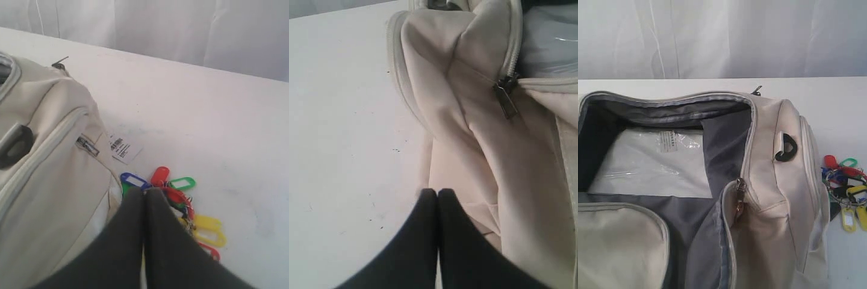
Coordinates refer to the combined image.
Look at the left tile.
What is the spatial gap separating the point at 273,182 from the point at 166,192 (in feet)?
0.60

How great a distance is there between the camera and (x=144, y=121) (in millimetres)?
570

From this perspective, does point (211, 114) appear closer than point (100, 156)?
No

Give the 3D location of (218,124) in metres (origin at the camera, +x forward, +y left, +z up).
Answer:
(0.578, -0.144, 0.040)

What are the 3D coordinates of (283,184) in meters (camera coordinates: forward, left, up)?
(0.489, -0.226, -0.065)

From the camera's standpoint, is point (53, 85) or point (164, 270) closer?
point (164, 270)

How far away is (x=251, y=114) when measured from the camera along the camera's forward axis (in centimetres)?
60.4

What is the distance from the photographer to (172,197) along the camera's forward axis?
0.45 metres

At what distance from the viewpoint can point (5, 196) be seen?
24.2cm

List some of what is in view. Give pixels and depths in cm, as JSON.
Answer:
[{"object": "key tags", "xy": [179, 196], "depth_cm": 44.8}, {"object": "bag", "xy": [31, 181], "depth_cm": 25.6}]

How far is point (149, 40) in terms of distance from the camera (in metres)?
0.75

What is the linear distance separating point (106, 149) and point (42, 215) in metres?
0.14

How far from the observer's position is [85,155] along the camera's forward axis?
0.41 metres

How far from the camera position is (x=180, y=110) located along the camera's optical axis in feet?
1.96

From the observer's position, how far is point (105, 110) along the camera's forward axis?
0.58m

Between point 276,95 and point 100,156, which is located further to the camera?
point 276,95

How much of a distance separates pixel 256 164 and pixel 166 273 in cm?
48.6

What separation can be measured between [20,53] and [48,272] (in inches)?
21.34
